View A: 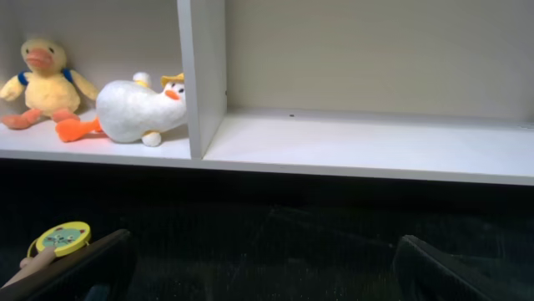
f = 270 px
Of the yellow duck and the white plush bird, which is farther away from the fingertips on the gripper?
the yellow duck
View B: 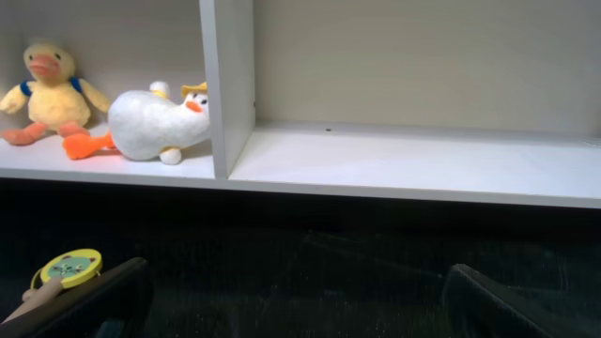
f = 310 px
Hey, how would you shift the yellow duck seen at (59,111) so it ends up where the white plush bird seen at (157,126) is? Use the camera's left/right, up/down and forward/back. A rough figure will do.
155 millimeters to the right; 30 millimeters down; 68 millimeters back
